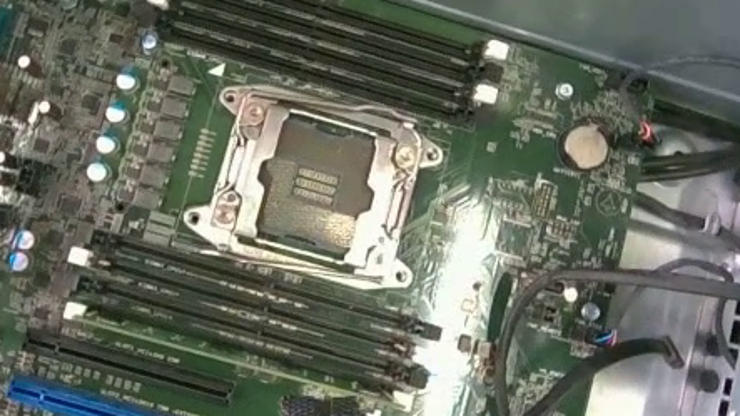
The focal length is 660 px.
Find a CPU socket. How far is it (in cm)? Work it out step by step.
Position in the image: (318, 172)
Opposite edges: (224, 162), (409, 208)
Apparent size = sqrt((409 - 224)^2 + (208 - 162)^2) = 191 px
True size: about 8.4 cm
Distance from the camera = focal length * true size / apparent size = 660 * 8.4 / 191 = 29.0 cm
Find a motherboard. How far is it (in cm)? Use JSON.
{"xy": [248, 186], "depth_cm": 28.4}
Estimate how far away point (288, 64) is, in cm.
29.4
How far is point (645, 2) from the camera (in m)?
0.241
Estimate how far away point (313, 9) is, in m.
0.297
